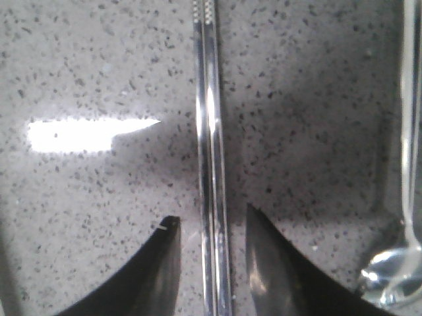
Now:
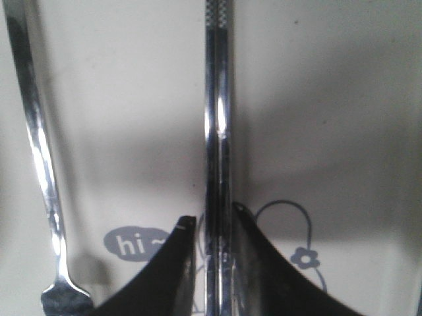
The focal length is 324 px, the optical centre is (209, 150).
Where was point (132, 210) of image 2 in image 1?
out of view
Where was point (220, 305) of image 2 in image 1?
out of view
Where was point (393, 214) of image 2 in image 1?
out of view
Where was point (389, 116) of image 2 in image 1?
out of view
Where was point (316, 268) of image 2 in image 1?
out of view
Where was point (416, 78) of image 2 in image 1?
out of view
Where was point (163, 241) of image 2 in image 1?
on the gripper
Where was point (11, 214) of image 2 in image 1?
out of view
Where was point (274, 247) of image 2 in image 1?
on the gripper
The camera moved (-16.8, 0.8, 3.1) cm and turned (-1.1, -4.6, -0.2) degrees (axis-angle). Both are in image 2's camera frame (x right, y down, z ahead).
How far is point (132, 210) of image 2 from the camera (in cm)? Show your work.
In image 1: out of view, so can't triangulate
Estimated depth ≈ 13.9 cm
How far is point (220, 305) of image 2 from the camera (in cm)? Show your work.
In image 1: out of view, so can't triangulate
Estimated depth ≈ 14.1 cm
